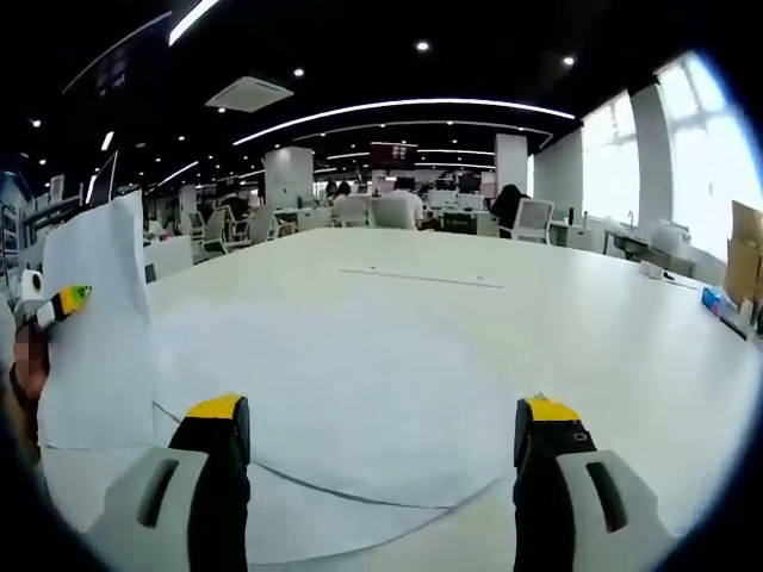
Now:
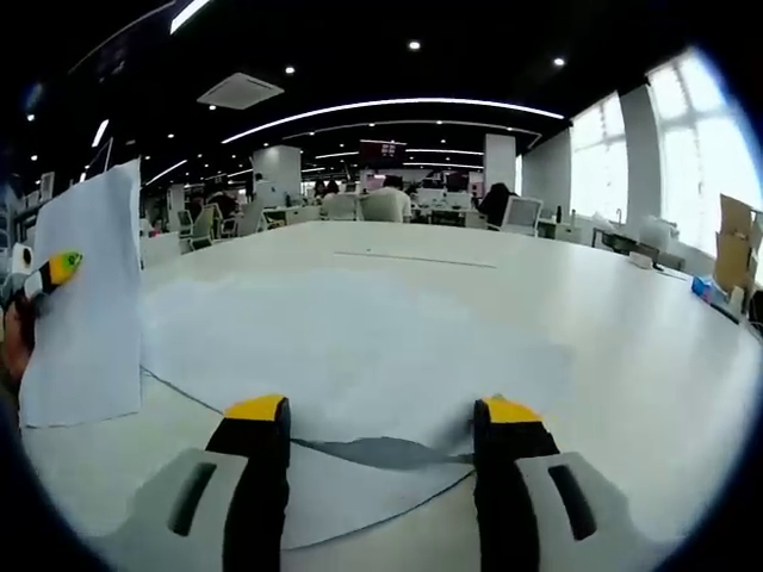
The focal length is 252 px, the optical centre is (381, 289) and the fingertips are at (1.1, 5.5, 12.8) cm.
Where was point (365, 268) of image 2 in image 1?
[371, 288]
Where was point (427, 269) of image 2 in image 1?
[432, 291]
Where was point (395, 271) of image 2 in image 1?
[399, 293]
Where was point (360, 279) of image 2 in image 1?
[364, 304]
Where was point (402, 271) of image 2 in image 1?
[407, 293]
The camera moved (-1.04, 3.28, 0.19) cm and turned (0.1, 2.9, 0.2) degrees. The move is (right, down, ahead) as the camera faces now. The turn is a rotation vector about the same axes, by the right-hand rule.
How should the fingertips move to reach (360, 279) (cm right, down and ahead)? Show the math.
Match in image 1: (364, 304)
Lens distortion: small
Without the rotation = (364, 304) rotated by (-0.1, -2.9, -0.2) degrees = (351, 305)
Disparity in y = 305 - 279 = 26 px
Pixels from centre = 305 - 289 = 16 px
Depth = (focal length × move down - pixels from centre × move ahead) / disparity = (252 × 3.28 - 16 × 0.19) / 26 = (826.56 - 3.04) / 26 = 823.52 / 26 = 31.7 cm
Right of the camera = (x - centre x) × depth / focal length = (360 - 381) × 31.7 / 252 = -2.6 cm
Down from the camera = (y - centre y) × depth / focal length = (279 - 289) × 31.7 / 252 = -1.3 cm
From the fingertips = (right, down, depth) - fingertips = (-2.6, -1.3, 31.7) - (1.1, 5.5, 12.8) = (-3.7, -6.8, 18.9) cm
Is that point where the fingertips would close? no
